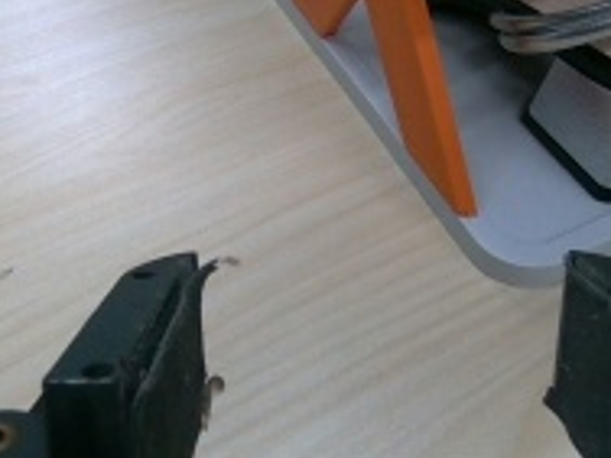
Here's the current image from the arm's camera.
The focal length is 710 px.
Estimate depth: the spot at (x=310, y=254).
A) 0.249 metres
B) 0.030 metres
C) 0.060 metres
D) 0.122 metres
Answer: A)
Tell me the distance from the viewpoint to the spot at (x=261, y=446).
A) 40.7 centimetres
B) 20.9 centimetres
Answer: B)
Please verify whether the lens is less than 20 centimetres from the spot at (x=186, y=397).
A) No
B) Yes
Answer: B)
